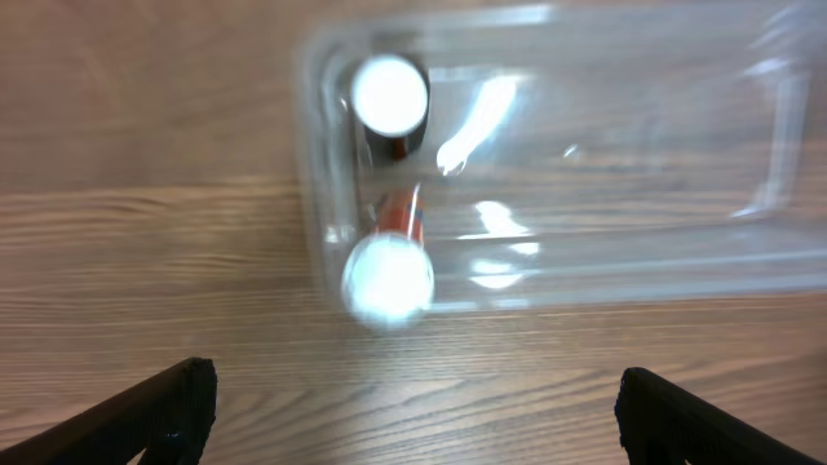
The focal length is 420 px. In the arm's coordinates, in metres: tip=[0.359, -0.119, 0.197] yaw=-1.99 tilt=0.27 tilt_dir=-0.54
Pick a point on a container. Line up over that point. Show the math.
Container: at (615, 168)
Where the gripper would land: (407, 291)
Gap right in the image ≈ 0.148 m
Gap up in the image ≈ 0.042 m
Image right, in the arm's axes = (cos(yaw), sin(yaw)) = (cos(-1.99), sin(-1.99)) = (-0.407, -0.913)
Image up, in the arm's axes = (-sin(yaw), cos(yaw)) = (0.913, -0.407)
Move = gap right × image right + gap up × image up = 0.148 × (-0.407, -0.913) + 0.042 × (0.913, -0.407) = (-0.022, -0.152) m
Target = tip + move = (0.359, -0.119) + (-0.022, -0.152) = (0.337, -0.271) m
Distance to move = √((-0.022)² + (-0.152)²) = 0.154 m
Lined up before the move (within 0.02 m)? 0.154 ≥ 0.02, so no
